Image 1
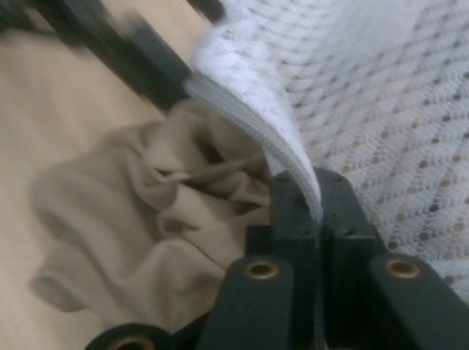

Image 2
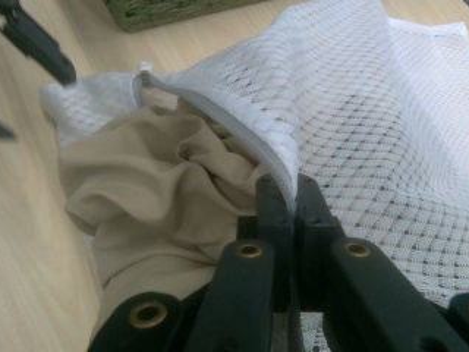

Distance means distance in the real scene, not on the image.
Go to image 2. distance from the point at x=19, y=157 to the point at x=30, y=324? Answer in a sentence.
From the point at x=19, y=157 to the point at x=30, y=324 it is 11.1 centimetres.
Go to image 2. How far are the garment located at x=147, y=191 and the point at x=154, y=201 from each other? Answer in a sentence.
The 3D distance between the garment located at x=147, y=191 and the point at x=154, y=201 comes to 0.7 centimetres.
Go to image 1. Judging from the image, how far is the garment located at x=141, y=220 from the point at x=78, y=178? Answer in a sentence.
The garment located at x=141, y=220 and the point at x=78, y=178 are 3.4 centimetres apart.
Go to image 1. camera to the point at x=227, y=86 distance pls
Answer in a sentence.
The distance between the lens and the point at x=227, y=86 is 9.5 centimetres.
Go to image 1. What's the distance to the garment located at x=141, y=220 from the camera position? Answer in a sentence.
From the lens, the garment located at x=141, y=220 is about 18.3 centimetres away.
